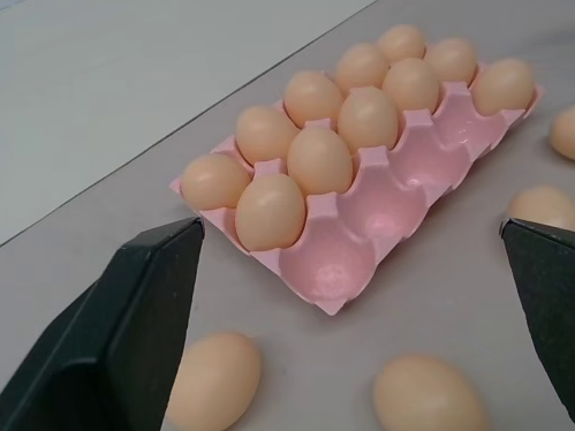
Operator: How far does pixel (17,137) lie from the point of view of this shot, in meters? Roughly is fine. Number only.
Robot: 0.37
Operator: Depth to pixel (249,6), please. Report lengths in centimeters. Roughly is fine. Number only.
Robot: 48
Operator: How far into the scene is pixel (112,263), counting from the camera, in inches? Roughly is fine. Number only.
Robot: 3
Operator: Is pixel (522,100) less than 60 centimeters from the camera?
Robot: Yes
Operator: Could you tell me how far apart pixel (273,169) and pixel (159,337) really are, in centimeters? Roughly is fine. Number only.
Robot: 20
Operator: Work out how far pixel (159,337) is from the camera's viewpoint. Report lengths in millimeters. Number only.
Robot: 76
